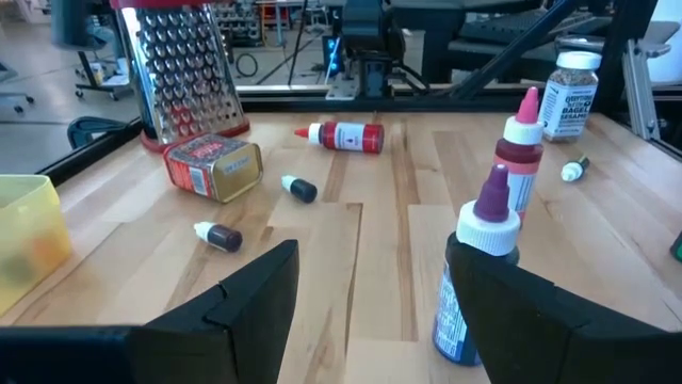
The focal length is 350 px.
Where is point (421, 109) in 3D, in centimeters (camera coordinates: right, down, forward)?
(12.8, -14.2, 57.1)

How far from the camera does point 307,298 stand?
0.25m

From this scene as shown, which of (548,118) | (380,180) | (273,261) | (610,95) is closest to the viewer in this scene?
(273,261)

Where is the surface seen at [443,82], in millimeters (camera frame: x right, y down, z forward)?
(243, -274, 838)

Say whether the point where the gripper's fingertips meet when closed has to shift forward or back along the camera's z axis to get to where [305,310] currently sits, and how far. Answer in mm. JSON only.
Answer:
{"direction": "forward", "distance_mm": 127}

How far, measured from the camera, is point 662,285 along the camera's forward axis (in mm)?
243

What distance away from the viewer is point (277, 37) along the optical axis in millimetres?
4872

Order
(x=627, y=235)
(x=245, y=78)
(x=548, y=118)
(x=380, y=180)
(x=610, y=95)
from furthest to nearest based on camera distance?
(x=245, y=78)
(x=610, y=95)
(x=548, y=118)
(x=380, y=180)
(x=627, y=235)

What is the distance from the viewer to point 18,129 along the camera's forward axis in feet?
9.15

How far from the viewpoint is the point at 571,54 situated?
41.2cm

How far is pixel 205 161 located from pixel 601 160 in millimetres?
451

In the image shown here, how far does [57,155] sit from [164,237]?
2766 millimetres

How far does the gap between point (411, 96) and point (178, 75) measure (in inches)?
14.18

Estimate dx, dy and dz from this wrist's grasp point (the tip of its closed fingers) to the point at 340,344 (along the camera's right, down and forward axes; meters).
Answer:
(-0.012, 0.073, 0.104)

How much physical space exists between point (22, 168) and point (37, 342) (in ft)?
9.96

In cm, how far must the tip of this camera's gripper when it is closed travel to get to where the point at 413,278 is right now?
16.1

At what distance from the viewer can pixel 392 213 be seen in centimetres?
33.0

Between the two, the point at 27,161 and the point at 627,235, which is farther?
the point at 27,161

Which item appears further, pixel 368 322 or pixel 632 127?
pixel 632 127

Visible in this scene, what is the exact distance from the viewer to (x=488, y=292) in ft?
0.27

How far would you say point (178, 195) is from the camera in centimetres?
37.4

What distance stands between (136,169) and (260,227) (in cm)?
22.8

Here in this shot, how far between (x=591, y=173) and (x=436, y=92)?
0.29 metres

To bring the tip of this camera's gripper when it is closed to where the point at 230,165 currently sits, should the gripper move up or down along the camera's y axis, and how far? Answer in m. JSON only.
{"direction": "up", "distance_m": 0.049}

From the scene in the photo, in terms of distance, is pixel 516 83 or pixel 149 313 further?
pixel 516 83

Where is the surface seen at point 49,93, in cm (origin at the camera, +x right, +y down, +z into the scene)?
(-310.4, -107.2, 359.6)

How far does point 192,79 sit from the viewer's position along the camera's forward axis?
0.47 metres
